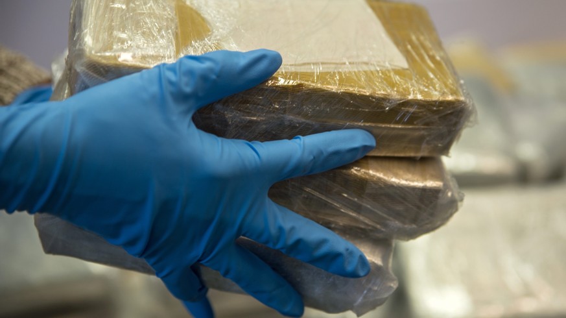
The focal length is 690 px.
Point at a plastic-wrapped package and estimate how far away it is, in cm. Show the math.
Location: (375, 197)
Endpoints: (270, 197), (461, 196)
Span in the image = sqrt((461 - 270)^2 + (197 - 196)^2) = 191 px
Physical span: about 11.5 cm
Distance from the camera = focal length * physical span / span in the image = 690 * 11.5 / 191 = 41.5 cm
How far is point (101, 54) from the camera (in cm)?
36.9
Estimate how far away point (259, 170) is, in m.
0.38
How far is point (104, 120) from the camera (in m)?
0.36
